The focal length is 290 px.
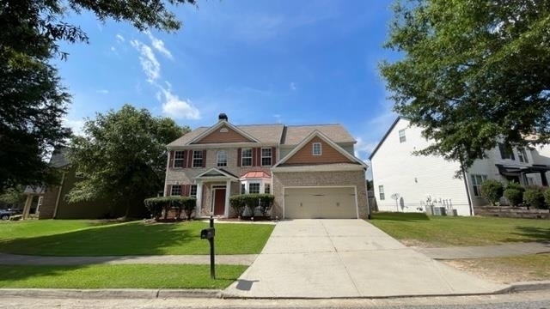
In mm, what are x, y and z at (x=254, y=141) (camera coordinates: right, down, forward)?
(-1643, -1083, 23641)

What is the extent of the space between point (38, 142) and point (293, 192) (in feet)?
54.2

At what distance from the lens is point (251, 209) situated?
1955 cm

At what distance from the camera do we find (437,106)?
1388 cm

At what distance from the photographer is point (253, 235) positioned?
1322cm

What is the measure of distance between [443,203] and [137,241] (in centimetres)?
2296

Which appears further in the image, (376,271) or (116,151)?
(116,151)

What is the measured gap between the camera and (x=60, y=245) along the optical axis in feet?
45.0

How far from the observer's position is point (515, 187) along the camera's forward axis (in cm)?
2122

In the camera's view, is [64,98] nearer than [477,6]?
No

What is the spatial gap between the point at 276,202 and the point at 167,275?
1270 cm

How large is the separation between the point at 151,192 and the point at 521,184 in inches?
1295

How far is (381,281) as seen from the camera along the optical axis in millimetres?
6797

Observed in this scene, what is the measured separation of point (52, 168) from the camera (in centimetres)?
1977

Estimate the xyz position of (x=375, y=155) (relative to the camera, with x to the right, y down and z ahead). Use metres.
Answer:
(11.56, 0.15, 33.28)

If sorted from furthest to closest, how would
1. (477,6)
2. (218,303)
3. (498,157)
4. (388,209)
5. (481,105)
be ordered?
(388,209)
(498,157)
(481,105)
(477,6)
(218,303)

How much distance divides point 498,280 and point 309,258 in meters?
4.70

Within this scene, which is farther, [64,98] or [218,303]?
[64,98]

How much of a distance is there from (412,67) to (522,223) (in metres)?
11.6

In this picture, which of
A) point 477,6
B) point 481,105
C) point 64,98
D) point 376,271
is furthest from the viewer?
point 64,98

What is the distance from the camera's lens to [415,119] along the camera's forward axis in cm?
1481

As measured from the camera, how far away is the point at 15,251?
13.1 metres

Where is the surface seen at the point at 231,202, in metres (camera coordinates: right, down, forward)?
(-2.97, 3.27, 19.91)
